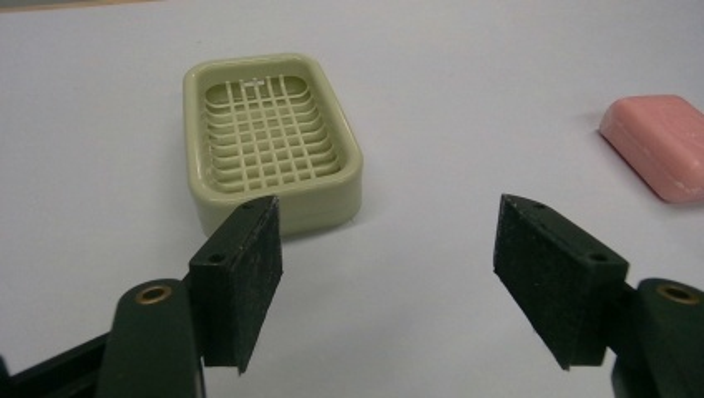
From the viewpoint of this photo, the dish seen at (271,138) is 21.0 cm away.
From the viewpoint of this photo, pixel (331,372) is 14.8 cm away.
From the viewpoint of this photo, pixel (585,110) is 27.6 cm away.
